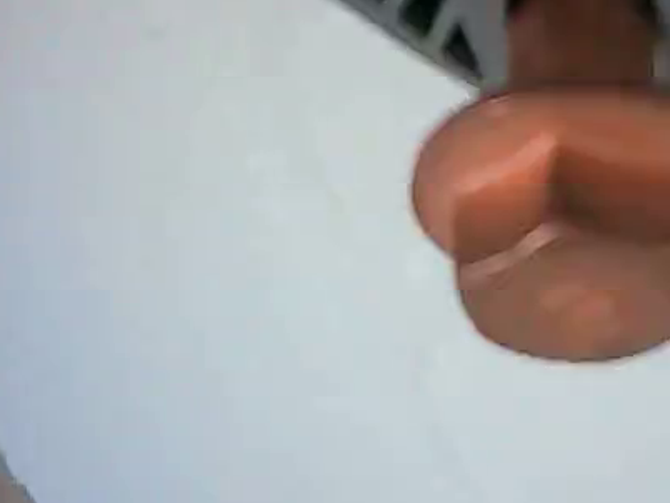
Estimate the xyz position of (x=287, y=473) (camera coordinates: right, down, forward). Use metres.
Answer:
(-0.015, 0.073, 0.251)

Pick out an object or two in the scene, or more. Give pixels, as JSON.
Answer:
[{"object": "bolt", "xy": [580, 229]}]

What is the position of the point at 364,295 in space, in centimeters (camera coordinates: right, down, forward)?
(1.1, 1.7, 29.4)

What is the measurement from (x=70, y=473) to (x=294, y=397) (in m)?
0.07

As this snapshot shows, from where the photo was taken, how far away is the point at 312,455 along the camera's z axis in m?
0.26

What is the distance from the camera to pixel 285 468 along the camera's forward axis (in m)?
0.25

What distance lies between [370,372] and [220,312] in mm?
59

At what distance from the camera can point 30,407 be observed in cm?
25.7

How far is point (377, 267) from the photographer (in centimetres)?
30.2

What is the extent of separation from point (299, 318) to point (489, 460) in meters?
0.09

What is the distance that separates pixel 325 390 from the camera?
0.27 metres

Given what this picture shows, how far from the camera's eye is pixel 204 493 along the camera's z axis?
247 millimetres

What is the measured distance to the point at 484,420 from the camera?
10.75 inches

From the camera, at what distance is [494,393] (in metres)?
0.28
